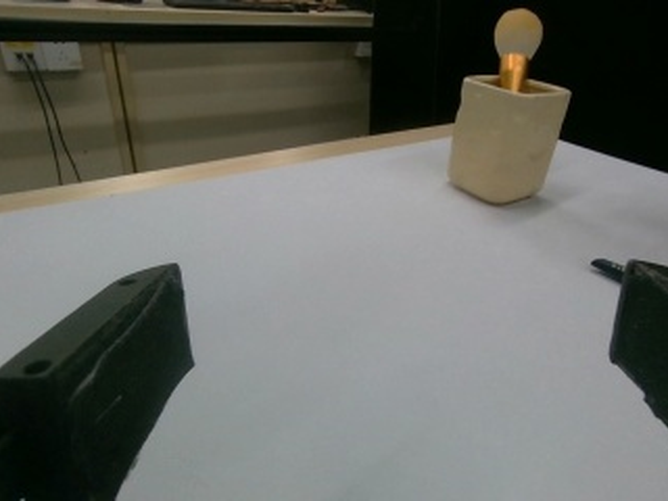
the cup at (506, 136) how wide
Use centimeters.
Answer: 9.6 cm
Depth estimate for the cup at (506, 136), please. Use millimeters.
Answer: 409 mm
